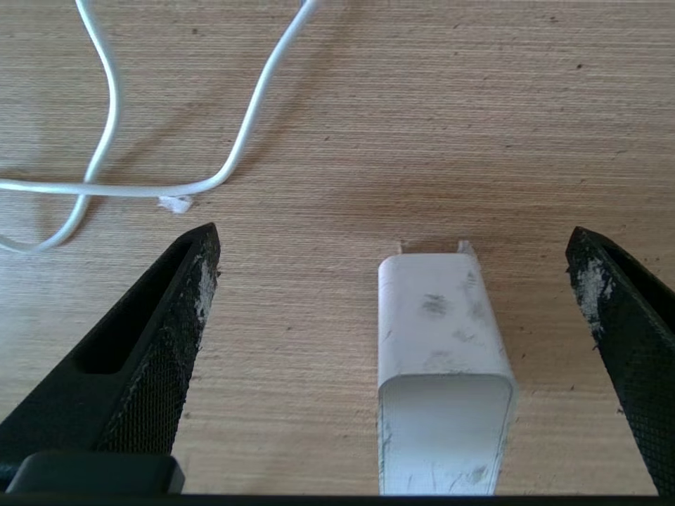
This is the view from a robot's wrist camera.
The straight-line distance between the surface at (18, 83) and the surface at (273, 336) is 11.0 cm.
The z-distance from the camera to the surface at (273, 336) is 15.2 cm.
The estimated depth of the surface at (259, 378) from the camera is 15.7 cm.
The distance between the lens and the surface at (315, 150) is 13.6 cm.
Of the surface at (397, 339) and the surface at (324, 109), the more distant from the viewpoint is the surface at (324, 109).
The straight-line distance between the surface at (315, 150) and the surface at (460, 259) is 5.3 cm.
